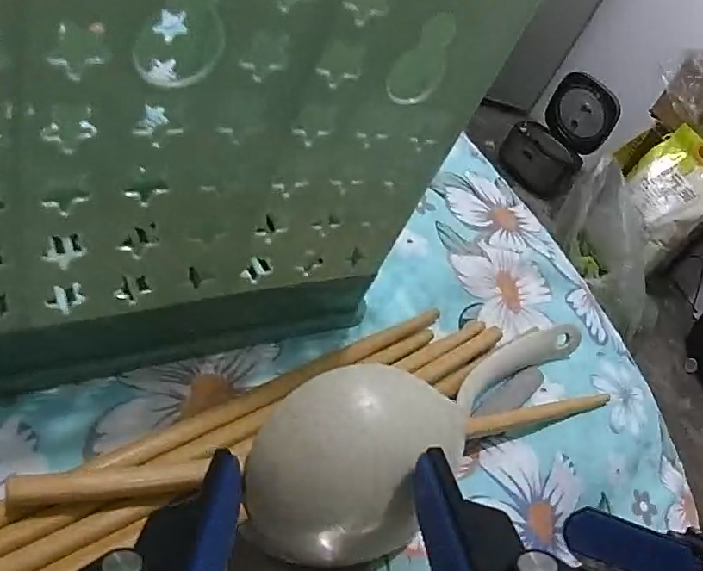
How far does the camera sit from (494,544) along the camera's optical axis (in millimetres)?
80

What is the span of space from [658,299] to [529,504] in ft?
5.481

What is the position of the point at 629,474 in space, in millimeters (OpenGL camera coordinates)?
(126, -81, -203)

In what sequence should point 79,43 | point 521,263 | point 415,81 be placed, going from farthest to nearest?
point 521,263 > point 415,81 > point 79,43

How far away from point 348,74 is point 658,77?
2150mm

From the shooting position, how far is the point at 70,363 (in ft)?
0.423

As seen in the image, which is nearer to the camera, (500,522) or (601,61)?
(500,522)

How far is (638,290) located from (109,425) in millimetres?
1253

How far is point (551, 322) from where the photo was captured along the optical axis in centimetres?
24.3

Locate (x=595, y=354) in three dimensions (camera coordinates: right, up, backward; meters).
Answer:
(0.123, -0.032, -0.244)

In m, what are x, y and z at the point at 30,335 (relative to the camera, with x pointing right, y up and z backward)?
(-0.081, -0.011, -0.116)

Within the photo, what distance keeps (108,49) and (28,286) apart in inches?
2.34

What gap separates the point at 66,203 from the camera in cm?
9.6

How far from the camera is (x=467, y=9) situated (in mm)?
108

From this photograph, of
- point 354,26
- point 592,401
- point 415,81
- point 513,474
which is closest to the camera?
point 354,26

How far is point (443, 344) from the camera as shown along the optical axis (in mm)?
197

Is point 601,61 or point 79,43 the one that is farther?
point 601,61

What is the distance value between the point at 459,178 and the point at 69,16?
24.9cm

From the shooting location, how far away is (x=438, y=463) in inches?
4.26

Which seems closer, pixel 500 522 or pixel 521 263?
pixel 500 522

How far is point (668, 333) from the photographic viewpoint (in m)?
1.419

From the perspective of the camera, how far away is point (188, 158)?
0.346 ft

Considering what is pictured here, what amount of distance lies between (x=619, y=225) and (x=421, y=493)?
1.248 m
